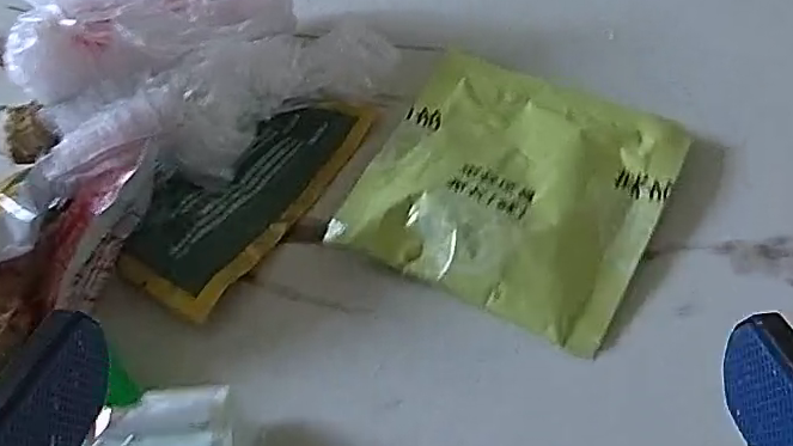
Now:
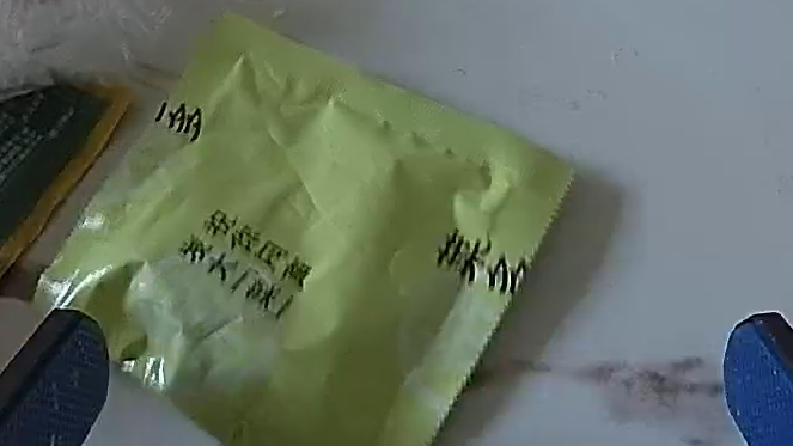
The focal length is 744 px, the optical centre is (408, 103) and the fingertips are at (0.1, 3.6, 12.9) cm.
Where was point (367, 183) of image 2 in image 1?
[565, 142]
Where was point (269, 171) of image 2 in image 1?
[495, 143]
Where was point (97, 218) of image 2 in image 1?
[373, 177]
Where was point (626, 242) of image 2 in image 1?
[733, 176]
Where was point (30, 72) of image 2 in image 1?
[305, 89]
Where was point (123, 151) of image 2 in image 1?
[383, 140]
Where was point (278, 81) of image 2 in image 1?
[491, 92]
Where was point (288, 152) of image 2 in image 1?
[505, 132]
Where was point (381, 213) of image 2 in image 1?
[577, 158]
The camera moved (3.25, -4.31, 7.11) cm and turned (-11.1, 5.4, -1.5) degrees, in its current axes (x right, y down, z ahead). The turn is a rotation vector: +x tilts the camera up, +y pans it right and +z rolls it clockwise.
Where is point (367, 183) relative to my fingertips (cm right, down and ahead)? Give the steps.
Same point in image 1: (565, 142)
Lens distortion: small
With the camera's turn undone = (565, 142) rotated by (11.1, -5.4, 1.5) degrees = (495, 1)
Parallax in y = 1 − 183 = -182 px
Pixels from centre = 1 − 103 = -102 px
Depth = (focal length × move down − pixels from centre × move ahead) ÷ parallax = (744 × (-4.31) − (-102) × 7.11) ÷ (-182) = (-3206.64 − (-725.22)) ÷ (-182) = -2481.42 ÷ (-182) = 13.6 cm
Right of the camera = (x − centre x) × depth ÷ focal length = (367 − 408) × 13.6 ÷ 744 = -0.7 cm
Down from the camera = (y − centre y) × depth ÷ focal length = (183 − 103) × 13.6 ÷ 744 = 1.5 cm
Offset = (right, down, depth) − fingertips = (-0.7, 1.5, 13.6) − (0.1, 3.6, 12.9) = (-0.8, -2.1, 0.7) cm
Would closing now pinch that exact spot? no
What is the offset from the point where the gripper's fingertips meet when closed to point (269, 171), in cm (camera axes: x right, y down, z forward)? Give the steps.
Same point in image 1: (495, 143)
Lens distortion: small
With the camera's turn undone = (495, 143) rotated by (11.1, -5.4, 1.5) degrees = (426, 0)
Parallax in y = 0 − 171 = -171 px
Pixels from centre = 0 − 103 = -103 px
Depth = (focal length × move down − pixels from centre × move ahead) ÷ parallax = (744 × (-4.31) − (-103) × 7.11) ÷ (-171) = (-3206.64 − (-732.33)) ÷ (-171) = -2474.31 ÷ (-171) = 14.5 cm
Right of the camera = (x − centre x) × depth ÷ focal length = (269 − 408) × 14.5 ÷ 744 = -2.7 cm
Down from the camera = (y − centre y) × depth ÷ focal length = (171 − 103) × 14.5 ÷ 744 = 1.3 cm
Offset = (right, down, depth) − fingertips = (-2.7, 1.3, 14.5) − (0.1, 3.6, 12.9) = (-2.8, -2.3, 1.6) cm
Would closing now pinch that exact spot? no
